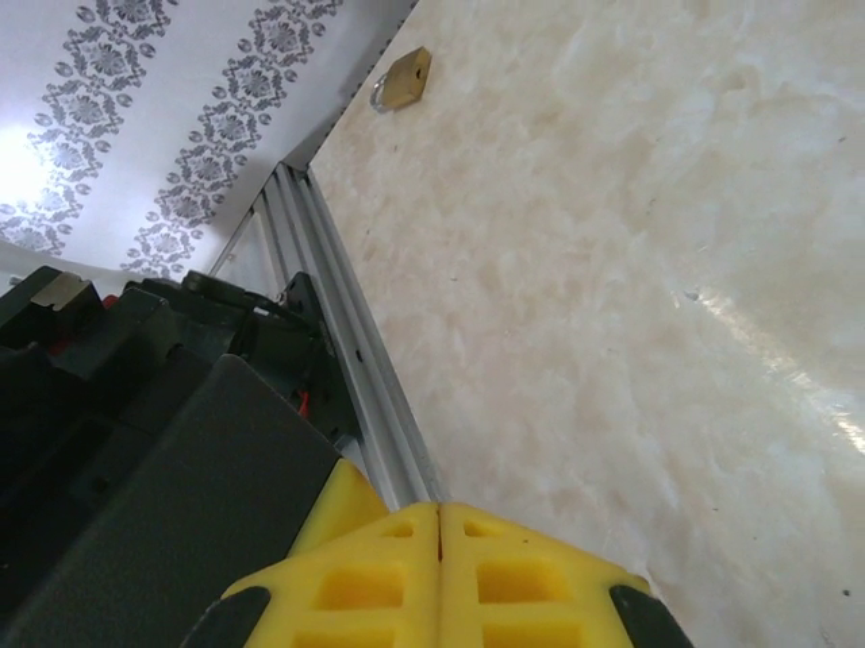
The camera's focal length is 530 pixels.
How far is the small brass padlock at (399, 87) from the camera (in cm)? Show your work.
Physical size ≈ 6.7 cm
Edges: (380, 111), (429, 54)
Size in the image = √((429 - 380)² + (111 - 54)²) = 75 px
Depth = focal length · physical size / size in the image = 530 · 6.7 / 75 = 47.3 cm
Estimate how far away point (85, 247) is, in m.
0.65
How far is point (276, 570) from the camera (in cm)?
6.8
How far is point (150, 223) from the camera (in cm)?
65.8
